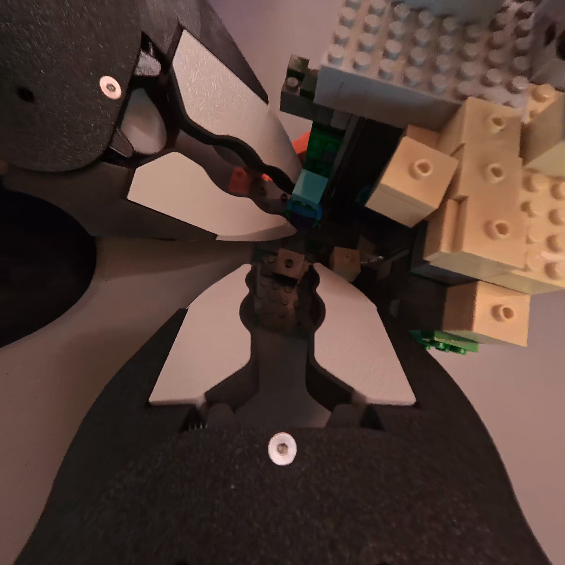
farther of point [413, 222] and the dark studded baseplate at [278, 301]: The dark studded baseplate at [278, 301].
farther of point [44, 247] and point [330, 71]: Point [44, 247].
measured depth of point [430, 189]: 62 millimetres.
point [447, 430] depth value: 56 millimetres.
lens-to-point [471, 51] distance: 73 millimetres.
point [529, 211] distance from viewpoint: 63 millimetres.
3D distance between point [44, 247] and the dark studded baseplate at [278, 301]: 139 millimetres.
